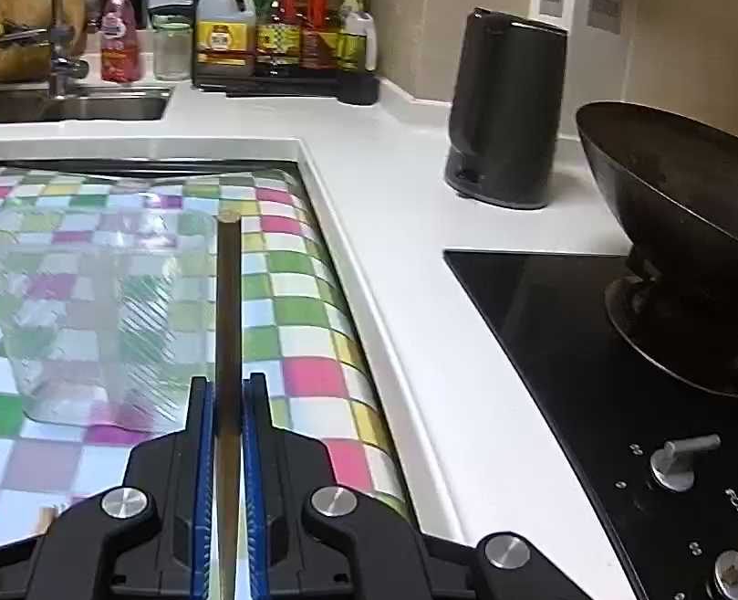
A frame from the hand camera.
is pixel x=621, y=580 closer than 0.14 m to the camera no
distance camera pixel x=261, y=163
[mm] 866 mm
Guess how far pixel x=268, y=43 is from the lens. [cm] 114.2 cm
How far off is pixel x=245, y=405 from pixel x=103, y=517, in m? 0.045 m
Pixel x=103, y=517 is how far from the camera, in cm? 7.1 cm
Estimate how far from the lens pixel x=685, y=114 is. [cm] 78.6 cm
